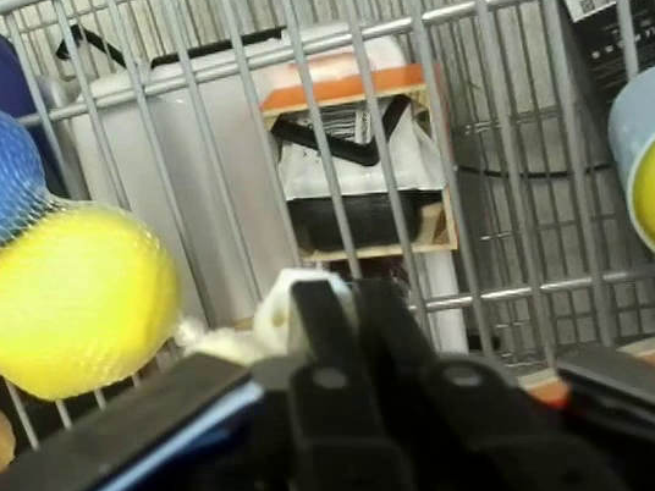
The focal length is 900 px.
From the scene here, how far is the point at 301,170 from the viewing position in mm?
702

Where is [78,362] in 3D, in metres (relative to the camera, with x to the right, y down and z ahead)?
(-0.086, 0.041, 0.302)

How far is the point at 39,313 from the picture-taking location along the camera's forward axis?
29.7 centimetres

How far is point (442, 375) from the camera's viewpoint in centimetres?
13.1

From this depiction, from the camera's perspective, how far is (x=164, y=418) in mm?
114

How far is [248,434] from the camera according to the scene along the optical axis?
0.403ft

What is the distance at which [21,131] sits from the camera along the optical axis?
31.2 cm

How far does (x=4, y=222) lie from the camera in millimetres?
295

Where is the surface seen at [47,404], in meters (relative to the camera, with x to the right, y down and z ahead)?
(-0.123, 0.071, 0.382)

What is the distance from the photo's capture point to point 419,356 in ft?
0.46
